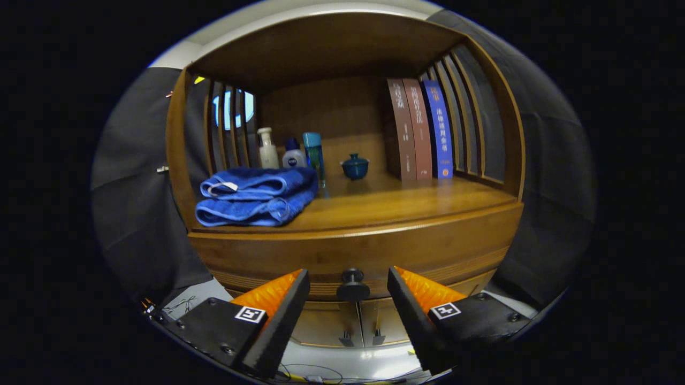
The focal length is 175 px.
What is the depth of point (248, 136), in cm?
42.2
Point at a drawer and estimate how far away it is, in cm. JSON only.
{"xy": [353, 251], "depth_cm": 18.5}
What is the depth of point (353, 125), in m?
0.475
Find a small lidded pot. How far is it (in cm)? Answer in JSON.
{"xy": [355, 165], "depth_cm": 39.5}
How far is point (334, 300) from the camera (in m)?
0.219
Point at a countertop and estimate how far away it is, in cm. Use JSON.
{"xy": [406, 206], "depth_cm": 22.4}
